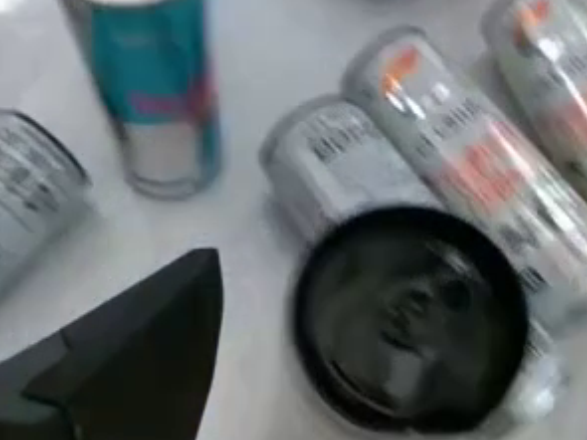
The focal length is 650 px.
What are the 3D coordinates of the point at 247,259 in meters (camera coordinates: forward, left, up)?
(0.315, 0.021, -0.019)

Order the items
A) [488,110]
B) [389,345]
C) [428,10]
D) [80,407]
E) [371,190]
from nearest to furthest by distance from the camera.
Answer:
1. [80,407]
2. [389,345]
3. [371,190]
4. [488,110]
5. [428,10]

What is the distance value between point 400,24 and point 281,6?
0.244ft

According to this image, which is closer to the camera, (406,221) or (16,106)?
(406,221)

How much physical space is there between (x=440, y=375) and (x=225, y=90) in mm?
255

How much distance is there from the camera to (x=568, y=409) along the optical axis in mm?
288

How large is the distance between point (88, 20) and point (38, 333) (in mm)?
145

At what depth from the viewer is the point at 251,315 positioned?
0.303m

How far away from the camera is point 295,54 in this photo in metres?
0.374

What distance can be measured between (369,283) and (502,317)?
0.100 ft

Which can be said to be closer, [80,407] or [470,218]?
[80,407]

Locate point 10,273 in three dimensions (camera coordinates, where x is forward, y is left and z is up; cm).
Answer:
(28.2, 11.8, -2.2)

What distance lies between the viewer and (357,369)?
0.138 metres

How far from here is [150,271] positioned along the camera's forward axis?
31.1 centimetres

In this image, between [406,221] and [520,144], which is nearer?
[406,221]

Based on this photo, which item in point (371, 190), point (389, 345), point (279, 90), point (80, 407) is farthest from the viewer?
point (279, 90)

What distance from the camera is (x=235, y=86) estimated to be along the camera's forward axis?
1.186ft

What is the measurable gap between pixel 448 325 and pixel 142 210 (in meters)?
0.214

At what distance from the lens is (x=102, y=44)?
0.751 ft

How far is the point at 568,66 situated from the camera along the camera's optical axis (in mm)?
312

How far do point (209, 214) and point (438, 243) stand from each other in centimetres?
19.1

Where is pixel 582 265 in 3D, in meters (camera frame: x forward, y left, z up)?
(0.259, -0.119, -0.019)

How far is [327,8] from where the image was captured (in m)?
0.392
